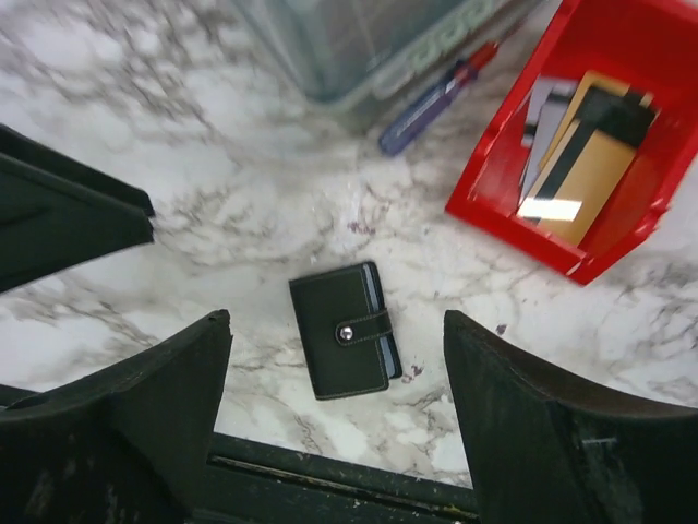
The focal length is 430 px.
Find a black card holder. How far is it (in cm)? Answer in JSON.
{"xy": [352, 359], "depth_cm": 35.1}
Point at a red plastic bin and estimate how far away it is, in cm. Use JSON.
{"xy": [640, 43], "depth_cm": 29.7}
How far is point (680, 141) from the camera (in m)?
0.272
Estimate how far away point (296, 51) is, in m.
0.221
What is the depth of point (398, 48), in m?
0.255
